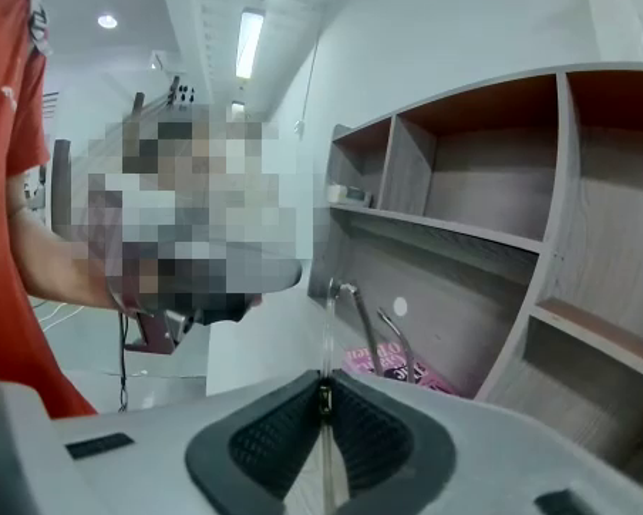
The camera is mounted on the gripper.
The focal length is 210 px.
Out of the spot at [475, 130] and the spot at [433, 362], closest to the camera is the spot at [475, 130].
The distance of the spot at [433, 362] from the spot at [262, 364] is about 15 in.
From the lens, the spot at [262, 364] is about 16 in away.
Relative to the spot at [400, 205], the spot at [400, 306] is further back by 4 in.
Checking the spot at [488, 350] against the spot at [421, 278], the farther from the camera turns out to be the spot at [421, 278].
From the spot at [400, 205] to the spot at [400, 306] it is 10 in.
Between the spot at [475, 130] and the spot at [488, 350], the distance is 17 in.
